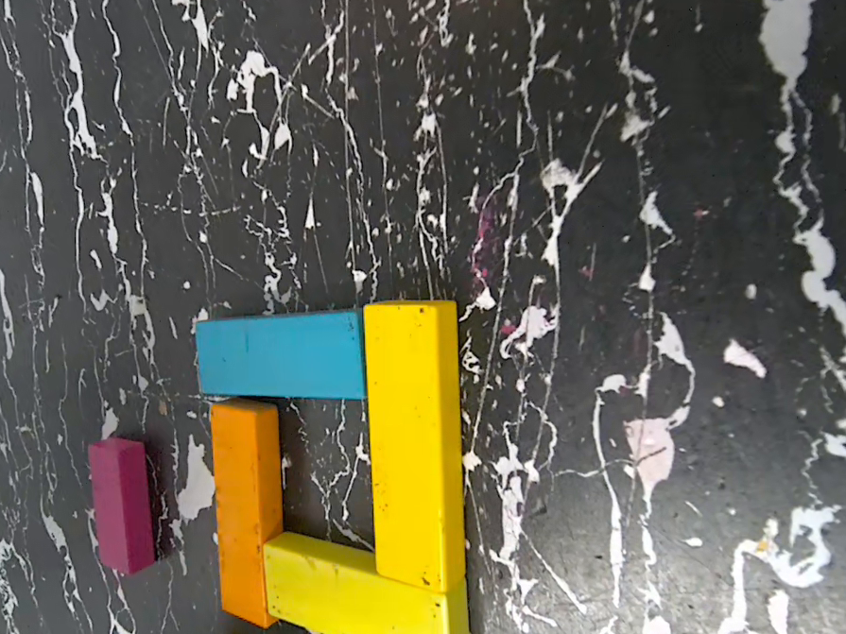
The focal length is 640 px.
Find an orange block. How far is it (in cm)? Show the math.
Pixel: (249, 471)
Endpoints: (243, 400), (256, 623)
Span in pixels = sqrt((256 - 243)^2 + (623 - 400)^2) = 223 px
Physical span: about 8.9 cm
Distance from the camera = focal length * physical span / span in pixels = 640 * 8.9 / 223 = 25.5 cm
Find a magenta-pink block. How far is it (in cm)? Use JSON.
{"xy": [116, 456], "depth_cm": 31.6}
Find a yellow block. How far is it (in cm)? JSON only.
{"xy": [331, 593], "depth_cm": 24.1}
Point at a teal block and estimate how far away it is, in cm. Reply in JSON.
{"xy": [274, 357], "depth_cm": 24.6}
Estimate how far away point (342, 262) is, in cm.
24.1
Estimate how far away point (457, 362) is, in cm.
21.3
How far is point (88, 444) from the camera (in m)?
0.358
